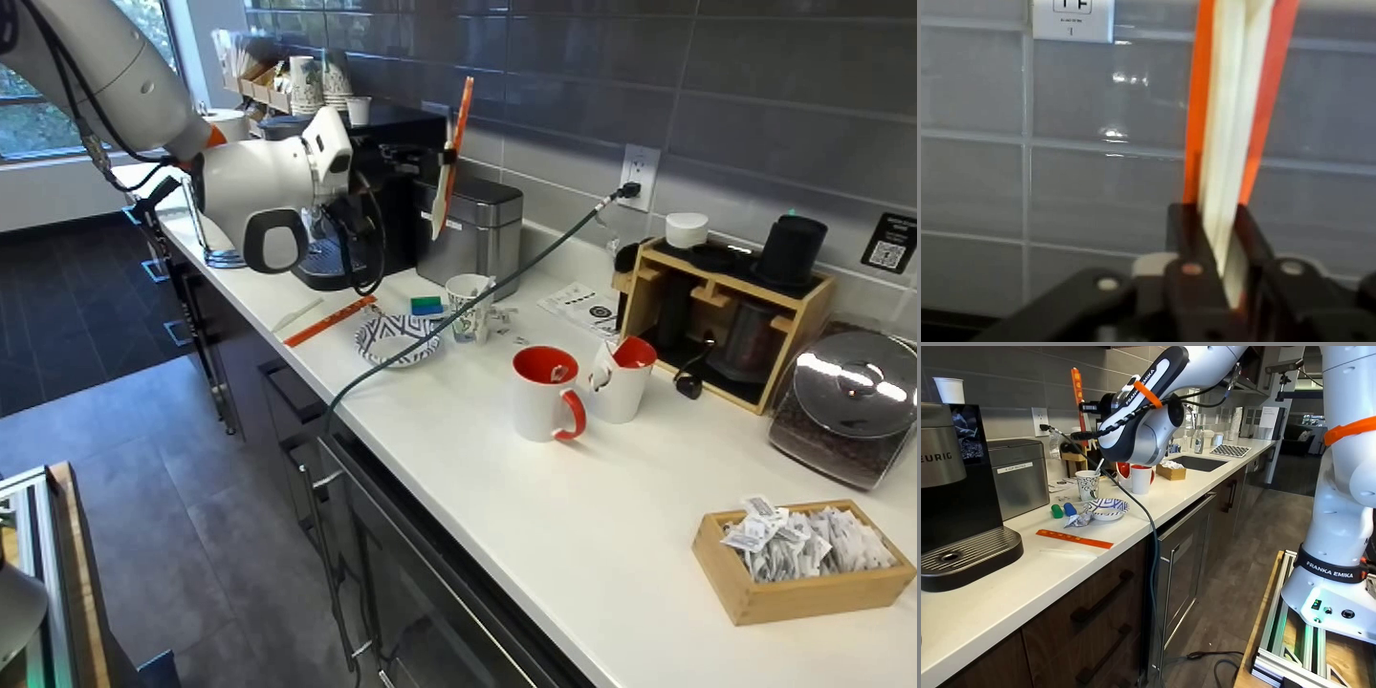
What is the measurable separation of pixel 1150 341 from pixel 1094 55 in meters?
0.424

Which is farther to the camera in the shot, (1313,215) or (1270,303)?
(1313,215)

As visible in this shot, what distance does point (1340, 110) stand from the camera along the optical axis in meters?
0.523

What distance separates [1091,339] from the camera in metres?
0.112

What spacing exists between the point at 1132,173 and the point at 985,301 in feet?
0.705

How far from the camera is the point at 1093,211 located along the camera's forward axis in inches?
22.48

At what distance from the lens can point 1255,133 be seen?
6.25 inches

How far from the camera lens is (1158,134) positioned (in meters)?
0.541

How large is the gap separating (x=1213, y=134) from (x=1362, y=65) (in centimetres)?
40.0

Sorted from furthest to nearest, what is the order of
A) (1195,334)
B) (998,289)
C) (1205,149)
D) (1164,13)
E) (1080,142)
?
(998,289) → (1080,142) → (1164,13) → (1205,149) → (1195,334)

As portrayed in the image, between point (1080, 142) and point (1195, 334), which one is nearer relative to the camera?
point (1195, 334)

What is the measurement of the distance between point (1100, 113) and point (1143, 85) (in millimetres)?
47

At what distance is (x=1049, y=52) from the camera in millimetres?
524

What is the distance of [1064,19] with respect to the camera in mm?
509

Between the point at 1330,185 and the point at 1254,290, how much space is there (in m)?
0.432

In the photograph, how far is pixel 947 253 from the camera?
0.600m

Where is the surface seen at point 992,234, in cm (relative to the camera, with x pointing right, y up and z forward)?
(-15.7, -6.4, 58.8)

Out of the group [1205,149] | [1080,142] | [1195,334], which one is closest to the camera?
[1195,334]

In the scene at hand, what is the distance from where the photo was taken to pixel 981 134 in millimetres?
554

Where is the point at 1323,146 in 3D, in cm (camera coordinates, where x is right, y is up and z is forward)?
(15.1, 2.1, 53.5)

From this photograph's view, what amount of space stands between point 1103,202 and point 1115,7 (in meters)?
0.181

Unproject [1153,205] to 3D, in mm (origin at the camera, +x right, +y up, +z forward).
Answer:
(4, -33, 565)

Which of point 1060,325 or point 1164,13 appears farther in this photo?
point 1164,13
